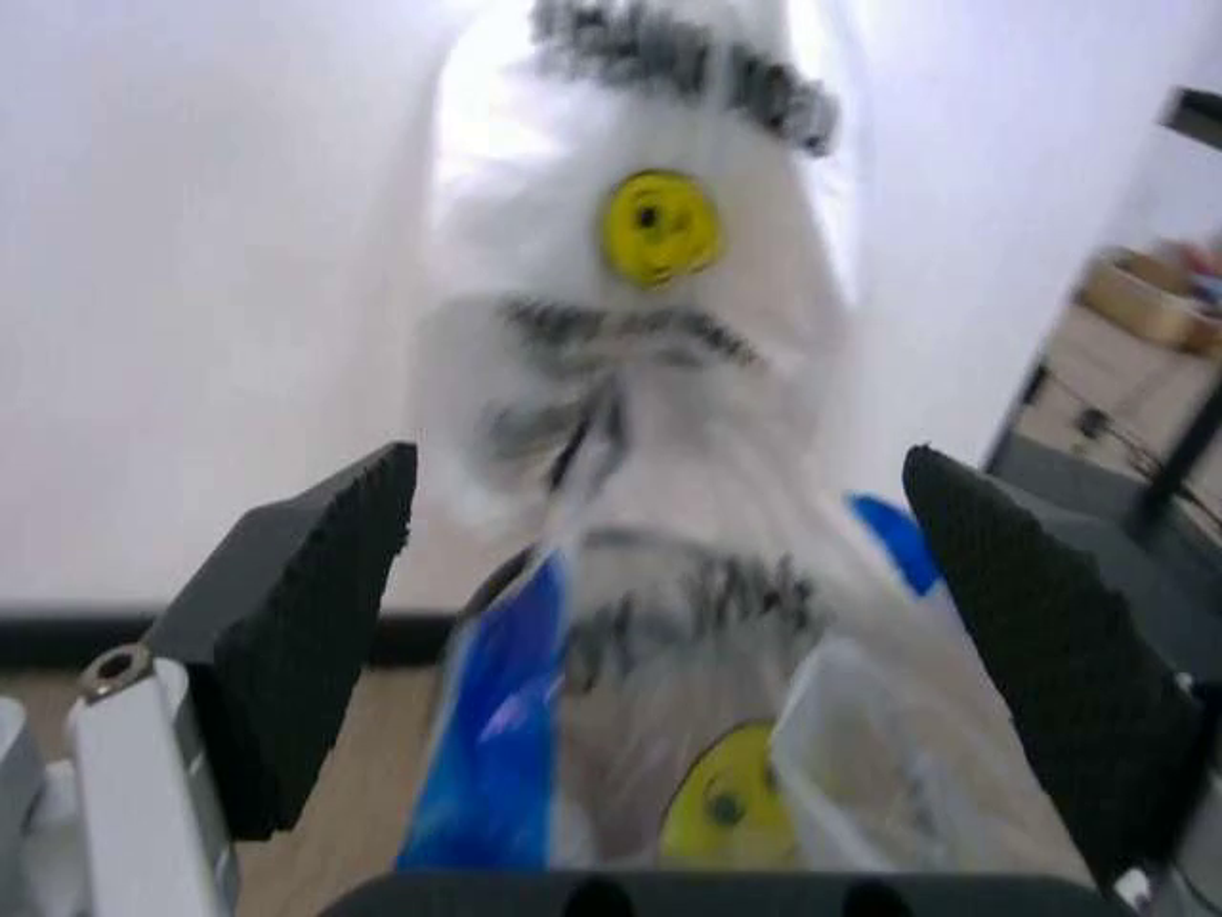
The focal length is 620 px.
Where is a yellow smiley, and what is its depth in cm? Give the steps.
Position in the image: (659, 218)
Edges: (604, 247), (710, 205)
Apparent size = sqrt((710 - 604)**2 + (247 - 205)**2) = 114 px
Physical size ~ 8.0 cm
Depth = focal length * physical size / apparent size = 620 * 8.0 / 114 = 43.5 cm
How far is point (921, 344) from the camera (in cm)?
57.5
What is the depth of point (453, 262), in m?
0.376
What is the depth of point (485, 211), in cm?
37.4
